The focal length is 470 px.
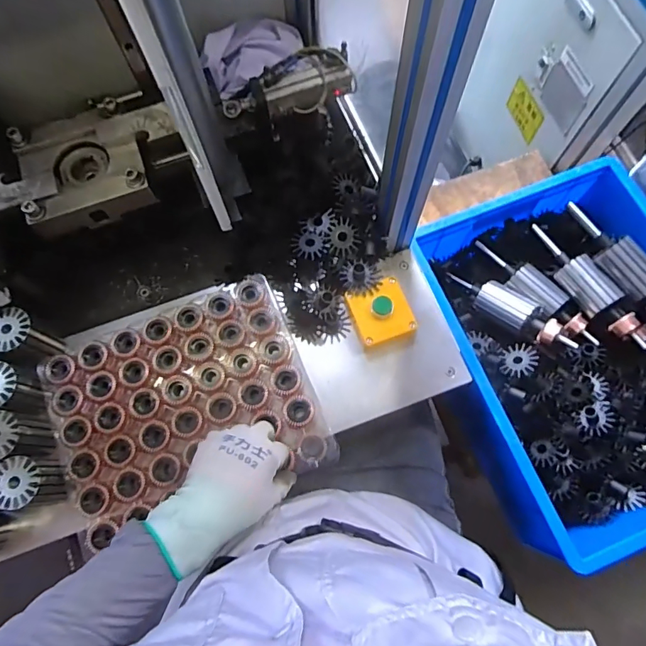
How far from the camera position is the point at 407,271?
2.096 ft

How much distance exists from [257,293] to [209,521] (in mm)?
290

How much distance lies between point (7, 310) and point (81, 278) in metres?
0.108

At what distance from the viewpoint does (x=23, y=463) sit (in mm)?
507

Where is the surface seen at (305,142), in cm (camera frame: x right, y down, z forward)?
(-2.6, -26.0, 67.3)

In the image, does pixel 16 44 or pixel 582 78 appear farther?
pixel 582 78

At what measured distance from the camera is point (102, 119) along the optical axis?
0.572 meters

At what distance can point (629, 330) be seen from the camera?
63.3 centimetres

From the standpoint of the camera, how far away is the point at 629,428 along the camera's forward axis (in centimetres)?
63.1

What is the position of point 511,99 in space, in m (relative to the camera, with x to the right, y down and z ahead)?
(0.386, -0.457, 0.954)

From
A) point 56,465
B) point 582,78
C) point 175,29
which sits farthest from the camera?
point 582,78

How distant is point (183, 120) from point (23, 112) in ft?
1.669

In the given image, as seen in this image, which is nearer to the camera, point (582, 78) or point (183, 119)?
point (183, 119)

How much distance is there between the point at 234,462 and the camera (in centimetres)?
44.7

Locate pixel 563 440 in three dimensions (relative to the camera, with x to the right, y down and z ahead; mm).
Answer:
(328, 160, 635)

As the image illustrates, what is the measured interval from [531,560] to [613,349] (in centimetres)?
97.7

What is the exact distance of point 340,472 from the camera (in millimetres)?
571

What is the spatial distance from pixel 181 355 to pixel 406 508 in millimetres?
321

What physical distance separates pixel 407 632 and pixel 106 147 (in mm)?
582

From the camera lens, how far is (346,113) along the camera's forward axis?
66.5 centimetres

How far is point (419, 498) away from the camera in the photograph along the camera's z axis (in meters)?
0.584

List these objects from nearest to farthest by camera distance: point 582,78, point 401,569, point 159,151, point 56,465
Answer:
point 401,569 < point 56,465 < point 159,151 < point 582,78

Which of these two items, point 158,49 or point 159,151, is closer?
point 158,49
